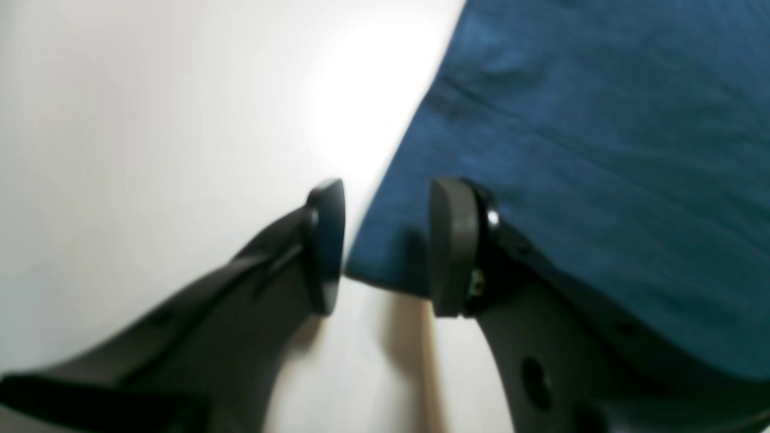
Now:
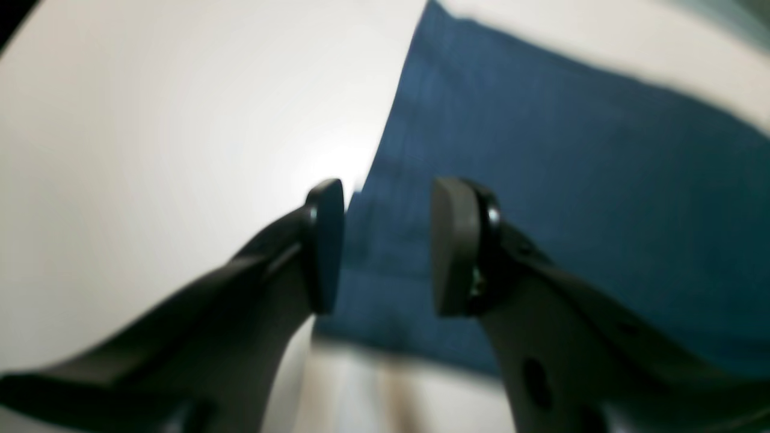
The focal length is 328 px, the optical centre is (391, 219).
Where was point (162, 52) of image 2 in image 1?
out of view
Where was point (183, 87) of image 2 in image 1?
out of view
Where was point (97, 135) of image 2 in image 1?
out of view
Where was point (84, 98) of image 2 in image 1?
out of view
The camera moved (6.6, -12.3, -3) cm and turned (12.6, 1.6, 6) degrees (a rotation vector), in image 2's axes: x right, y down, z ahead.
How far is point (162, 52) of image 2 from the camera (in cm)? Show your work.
In image 1: out of view, so can't triangulate
Depth: about 24.3 cm
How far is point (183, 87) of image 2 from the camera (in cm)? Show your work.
In image 1: out of view, so can't triangulate
Depth: about 23.5 cm
